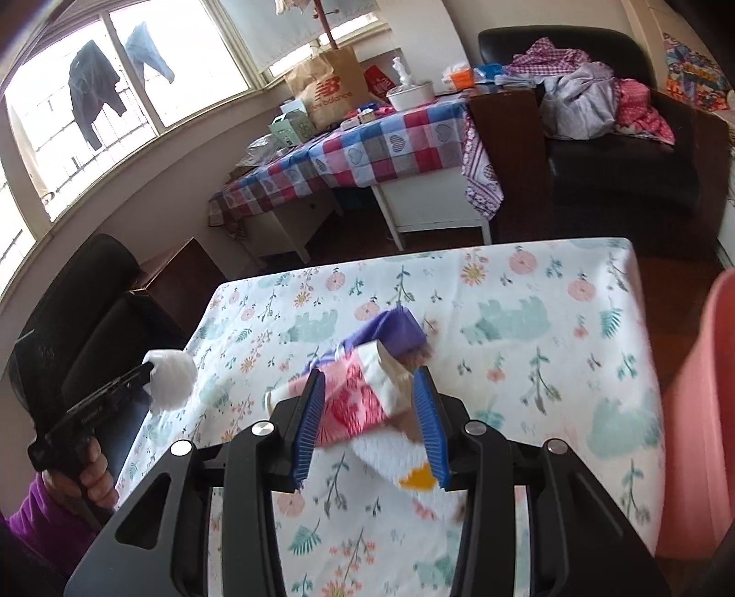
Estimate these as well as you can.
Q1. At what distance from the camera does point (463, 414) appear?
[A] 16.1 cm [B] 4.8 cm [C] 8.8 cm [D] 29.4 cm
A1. [C] 8.8 cm

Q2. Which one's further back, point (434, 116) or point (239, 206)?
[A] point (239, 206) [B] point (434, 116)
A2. [A] point (239, 206)

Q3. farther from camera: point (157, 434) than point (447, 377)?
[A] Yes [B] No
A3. [A] Yes

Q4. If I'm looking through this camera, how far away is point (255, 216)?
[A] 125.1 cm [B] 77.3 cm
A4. [A] 125.1 cm

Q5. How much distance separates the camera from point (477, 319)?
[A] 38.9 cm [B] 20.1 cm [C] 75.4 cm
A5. [B] 20.1 cm

